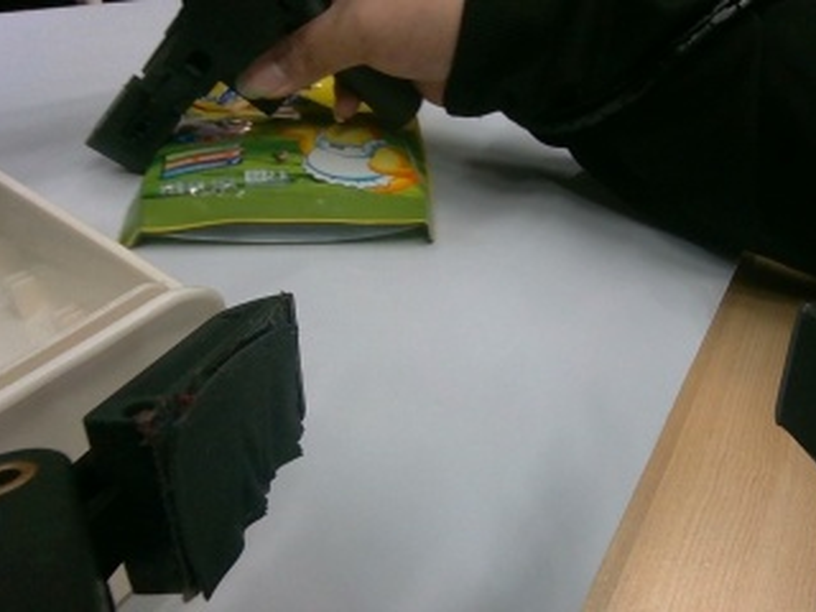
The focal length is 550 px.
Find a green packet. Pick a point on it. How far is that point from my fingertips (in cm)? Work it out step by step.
Where the fingertips would meet: pixel (539, 338), depth ≈ 11.2 cm
Green packet: pixel (289, 177), depth ≈ 25.4 cm
Ahead = object depth - fingertip depth = 25.4 - 11.2 = 14.2 cm
Right of the fingertips ≈ -10.2 cm
Down from the fingertips ≈ -6.6 cm
Distance = sqrt(ahead^2 + right^2 + down^2) = sqrt(14.2^2 + (-10.2)^2 + (-6.6)^2) = 18.7 cm
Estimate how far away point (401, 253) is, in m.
0.262
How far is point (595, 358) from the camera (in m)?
0.235
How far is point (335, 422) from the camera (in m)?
0.186
